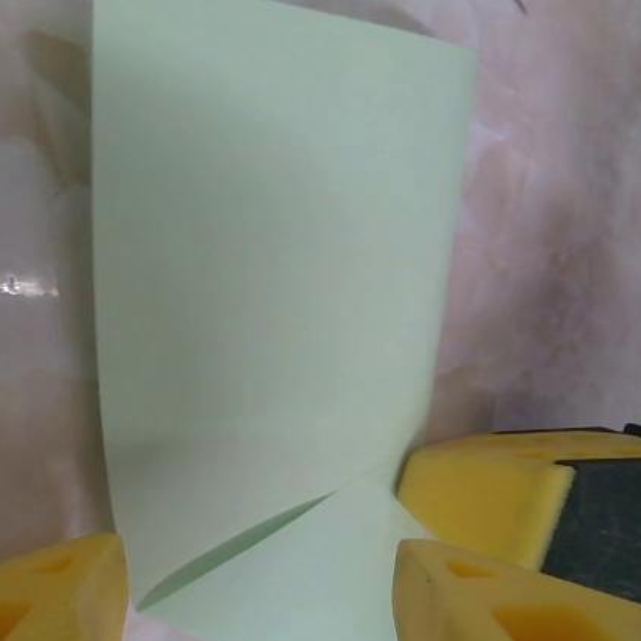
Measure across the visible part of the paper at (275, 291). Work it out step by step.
Real size ~ 11.1 cm
Edge pixels: (267, 559), (285, 7)
Size in pixels = sqrt((285 - 267)**2 + (559 - 7)**2) = 552 px
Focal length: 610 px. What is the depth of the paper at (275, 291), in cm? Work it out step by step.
Distance from the camera = focal length * real size / size in pixels = 610 * 11.1 / 552 = 12.3 cm
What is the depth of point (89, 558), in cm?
8.1
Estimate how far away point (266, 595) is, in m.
0.133
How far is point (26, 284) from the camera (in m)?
0.089
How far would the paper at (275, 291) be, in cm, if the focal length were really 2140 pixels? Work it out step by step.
Distance from the camera = focal length * real size / size in pixels = 2140 * 11.1 / 552 = 43.0 cm
